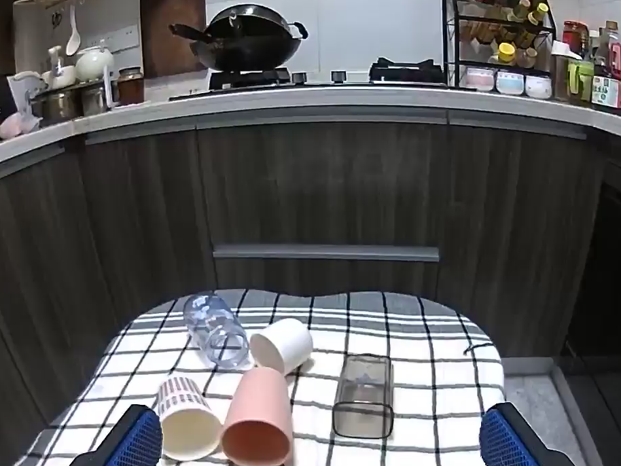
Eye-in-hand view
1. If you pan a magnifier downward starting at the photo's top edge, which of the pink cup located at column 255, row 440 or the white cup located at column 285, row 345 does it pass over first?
The white cup
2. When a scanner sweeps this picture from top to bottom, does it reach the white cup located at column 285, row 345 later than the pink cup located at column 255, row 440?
No
